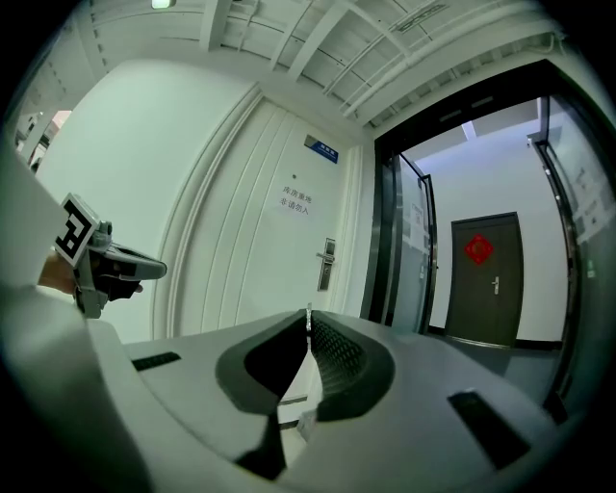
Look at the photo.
Is it the point at (239, 124) or the point at (197, 227) that's farther from the camera? Tell me briefly.
Answer: The point at (239, 124) is further away.
how about the point at (412, 224), is it farther than 20 inches from the camera
Answer: yes
Which is closer to the camera if you compare the point at (351, 290) and the point at (274, 205)? Tell me briefly.
Answer: Pretty sure it's the point at (274, 205).
